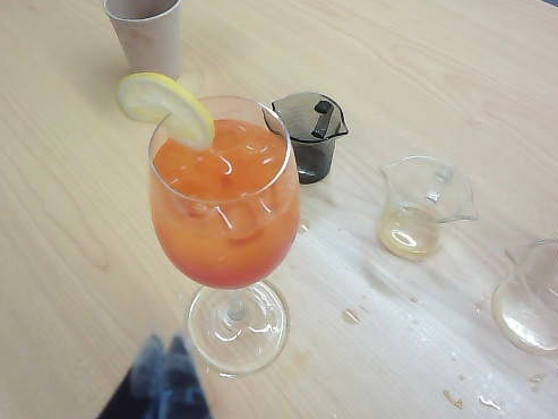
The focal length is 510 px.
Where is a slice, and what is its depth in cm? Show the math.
Pixel: (166, 107)
Opposite edges: (119, 83), (214, 129)
Span in the image = √((214 − 119)² + (129 − 83)²) = 106 px
True span ≈ 4.8 cm
Distance = focal length × true span / span in the image = 510 × 4.8 / 106 = 23.1 cm
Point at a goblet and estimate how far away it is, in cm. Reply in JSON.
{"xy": [226, 203], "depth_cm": 22.1}
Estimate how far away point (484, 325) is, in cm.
36.9
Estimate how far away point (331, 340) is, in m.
0.369
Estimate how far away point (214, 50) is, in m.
0.592
